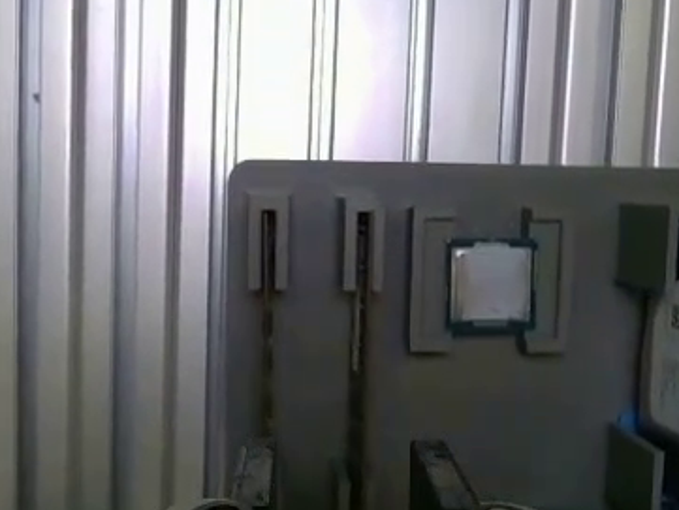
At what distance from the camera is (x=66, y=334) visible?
300 mm

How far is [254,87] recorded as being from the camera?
0.30 metres

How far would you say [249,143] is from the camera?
0.988ft

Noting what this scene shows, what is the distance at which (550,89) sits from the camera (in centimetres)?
31.2

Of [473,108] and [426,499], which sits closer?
[426,499]

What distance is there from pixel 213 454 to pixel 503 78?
198mm

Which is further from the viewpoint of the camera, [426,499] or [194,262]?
[194,262]

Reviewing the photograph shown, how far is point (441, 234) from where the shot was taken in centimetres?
29.5

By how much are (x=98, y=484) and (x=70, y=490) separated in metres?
0.01

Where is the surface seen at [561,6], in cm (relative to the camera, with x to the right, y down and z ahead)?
(9.0, -10.2, 31.0)

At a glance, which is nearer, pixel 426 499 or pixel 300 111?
pixel 426 499

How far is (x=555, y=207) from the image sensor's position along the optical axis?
0.30m

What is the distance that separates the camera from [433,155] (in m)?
0.31

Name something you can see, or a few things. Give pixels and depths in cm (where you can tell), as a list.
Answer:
- dull grey plastic holder (476, 420): 31.1 cm
- mirror-bright metal processor chip (491, 286)

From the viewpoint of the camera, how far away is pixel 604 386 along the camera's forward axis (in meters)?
0.32

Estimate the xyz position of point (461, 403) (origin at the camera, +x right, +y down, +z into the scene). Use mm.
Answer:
(50, 61, 310)

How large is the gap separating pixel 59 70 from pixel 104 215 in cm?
6.1

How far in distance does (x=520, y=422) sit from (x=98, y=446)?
0.18 metres
